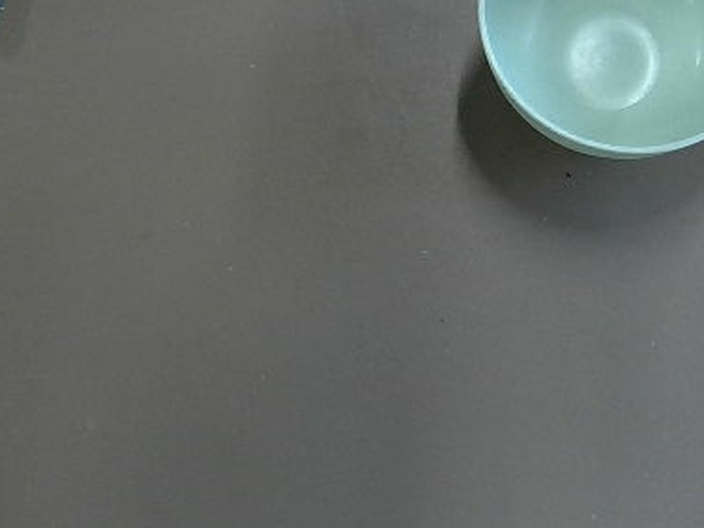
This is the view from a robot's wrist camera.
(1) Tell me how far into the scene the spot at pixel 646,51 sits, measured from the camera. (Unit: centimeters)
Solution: Maybe 41.7 cm.
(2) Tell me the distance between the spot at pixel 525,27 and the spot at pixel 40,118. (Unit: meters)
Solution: Roughly 0.249 m.
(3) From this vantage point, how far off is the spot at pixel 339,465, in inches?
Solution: I'd say 16.0 in.
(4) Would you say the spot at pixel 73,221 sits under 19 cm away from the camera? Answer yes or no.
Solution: no
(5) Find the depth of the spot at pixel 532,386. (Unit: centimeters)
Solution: Depth: 40.4 cm.
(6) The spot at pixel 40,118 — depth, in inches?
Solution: That's 17.8 in.
